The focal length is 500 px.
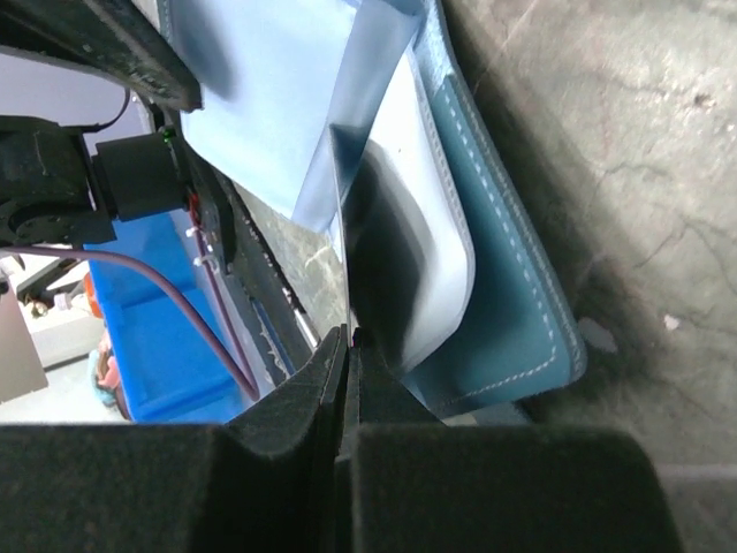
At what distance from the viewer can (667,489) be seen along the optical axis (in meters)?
0.09

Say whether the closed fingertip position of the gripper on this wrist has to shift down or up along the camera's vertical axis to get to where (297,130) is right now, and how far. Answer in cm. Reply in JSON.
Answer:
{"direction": "up", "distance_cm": 5.9}

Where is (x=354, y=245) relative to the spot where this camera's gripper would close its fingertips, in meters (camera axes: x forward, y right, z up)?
(0.005, 0.001, 0.027)

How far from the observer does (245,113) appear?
0.15 m

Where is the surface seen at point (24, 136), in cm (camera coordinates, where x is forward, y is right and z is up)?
(33.6, -23.3, 9.5)

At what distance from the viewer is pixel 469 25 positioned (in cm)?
9.6

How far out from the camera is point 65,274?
1263mm

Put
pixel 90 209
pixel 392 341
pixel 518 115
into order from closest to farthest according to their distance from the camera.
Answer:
1. pixel 518 115
2. pixel 392 341
3. pixel 90 209

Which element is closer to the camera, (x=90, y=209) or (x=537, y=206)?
(x=537, y=206)

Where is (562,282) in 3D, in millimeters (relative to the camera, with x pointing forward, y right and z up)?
(95, 37, -1)

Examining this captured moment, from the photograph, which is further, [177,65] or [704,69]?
[177,65]

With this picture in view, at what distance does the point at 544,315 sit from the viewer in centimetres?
9.1

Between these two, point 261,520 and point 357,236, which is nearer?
point 261,520

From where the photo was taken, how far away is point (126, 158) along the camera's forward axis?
1.214ft

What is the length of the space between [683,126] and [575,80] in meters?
0.02

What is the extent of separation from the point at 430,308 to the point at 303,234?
0.12 m

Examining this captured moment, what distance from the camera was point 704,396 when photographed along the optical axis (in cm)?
7.6

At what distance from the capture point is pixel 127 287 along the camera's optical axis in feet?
1.97

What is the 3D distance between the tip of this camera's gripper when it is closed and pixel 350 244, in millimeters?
29

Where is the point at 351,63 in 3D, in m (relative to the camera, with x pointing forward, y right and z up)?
(0.115, -0.004, 0.049)

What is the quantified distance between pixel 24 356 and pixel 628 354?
3.617ft

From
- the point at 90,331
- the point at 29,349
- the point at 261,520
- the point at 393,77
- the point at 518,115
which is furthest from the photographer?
the point at 90,331

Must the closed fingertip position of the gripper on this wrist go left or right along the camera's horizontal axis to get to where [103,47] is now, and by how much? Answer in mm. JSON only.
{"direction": "left", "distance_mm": 67}

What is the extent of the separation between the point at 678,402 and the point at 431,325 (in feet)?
0.17

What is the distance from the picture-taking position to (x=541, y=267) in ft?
0.30
